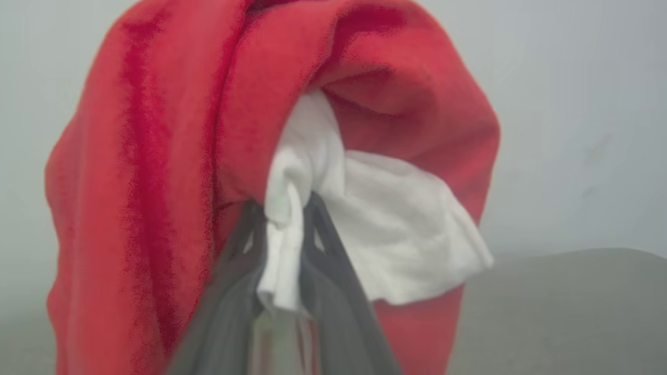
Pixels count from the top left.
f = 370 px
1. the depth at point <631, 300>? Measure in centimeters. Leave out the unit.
50.5
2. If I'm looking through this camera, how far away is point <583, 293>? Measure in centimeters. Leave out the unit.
50.6
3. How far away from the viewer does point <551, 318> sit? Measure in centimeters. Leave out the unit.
44.7
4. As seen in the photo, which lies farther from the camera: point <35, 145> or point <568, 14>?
point <568, 14>
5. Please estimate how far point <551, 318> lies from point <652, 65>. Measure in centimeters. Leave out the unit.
56.0
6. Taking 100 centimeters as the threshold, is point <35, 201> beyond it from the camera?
No
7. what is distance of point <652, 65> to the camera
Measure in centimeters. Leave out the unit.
70.5
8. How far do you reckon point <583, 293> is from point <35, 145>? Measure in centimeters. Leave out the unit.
74.3
